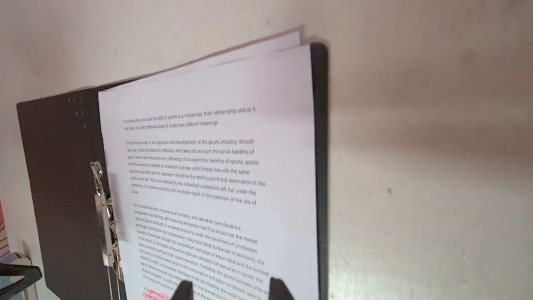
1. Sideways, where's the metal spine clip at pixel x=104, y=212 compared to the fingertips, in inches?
left: 5.2
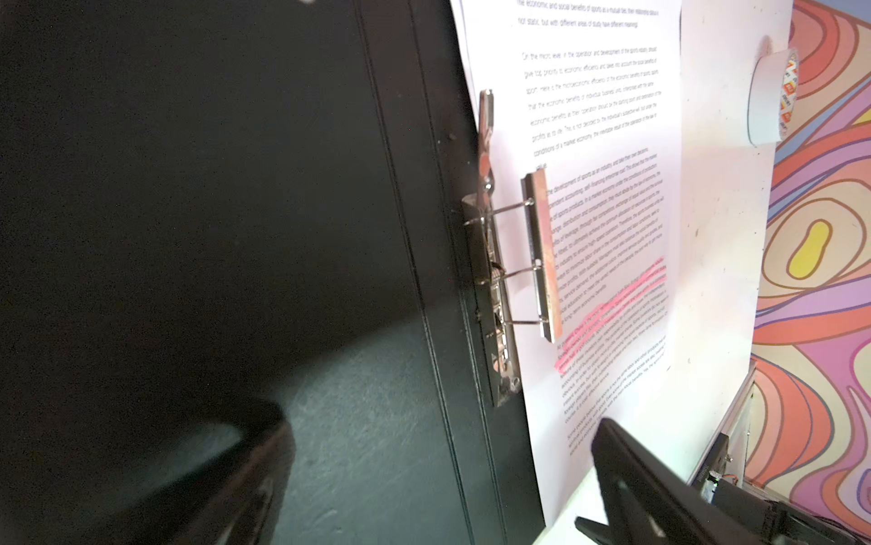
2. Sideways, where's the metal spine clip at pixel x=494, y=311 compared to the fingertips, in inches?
right: 1.1
